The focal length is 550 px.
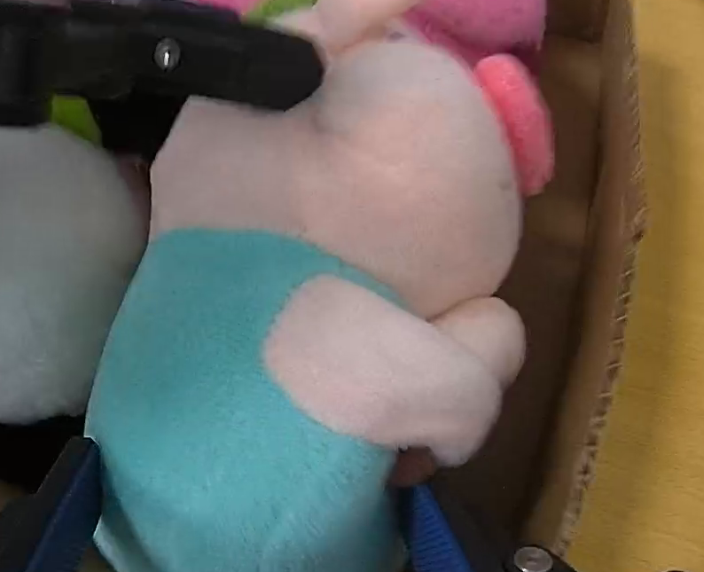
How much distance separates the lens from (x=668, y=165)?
241 mm

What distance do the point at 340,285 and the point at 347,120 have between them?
0.115 feet

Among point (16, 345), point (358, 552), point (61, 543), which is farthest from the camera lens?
point (16, 345)

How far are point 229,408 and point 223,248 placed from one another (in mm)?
35

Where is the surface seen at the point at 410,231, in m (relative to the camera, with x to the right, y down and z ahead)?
(0.012, -0.011, 0.113)

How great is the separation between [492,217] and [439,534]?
0.067 meters

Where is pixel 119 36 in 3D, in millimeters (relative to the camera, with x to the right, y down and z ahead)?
(-36, -41, 75)

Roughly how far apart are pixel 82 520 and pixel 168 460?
2.2cm

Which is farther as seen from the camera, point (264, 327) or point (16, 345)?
point (16, 345)

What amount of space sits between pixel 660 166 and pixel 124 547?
27.6 cm

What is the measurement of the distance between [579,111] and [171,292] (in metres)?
0.235

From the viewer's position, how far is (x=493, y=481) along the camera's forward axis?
0.569ft

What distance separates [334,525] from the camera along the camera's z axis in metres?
0.094

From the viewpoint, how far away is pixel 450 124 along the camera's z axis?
0.112 meters

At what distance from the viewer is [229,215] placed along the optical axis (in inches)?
4.61

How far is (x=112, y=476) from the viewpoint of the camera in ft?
0.332

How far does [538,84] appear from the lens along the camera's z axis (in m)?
0.271

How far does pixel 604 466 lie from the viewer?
0.174 meters

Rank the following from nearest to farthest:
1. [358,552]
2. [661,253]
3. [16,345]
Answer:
[358,552], [16,345], [661,253]

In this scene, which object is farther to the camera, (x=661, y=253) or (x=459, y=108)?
(x=661, y=253)

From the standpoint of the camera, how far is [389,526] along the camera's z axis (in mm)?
105

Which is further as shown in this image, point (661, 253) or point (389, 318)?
point (661, 253)

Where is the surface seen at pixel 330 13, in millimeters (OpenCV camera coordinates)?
(-3, -64, 117)
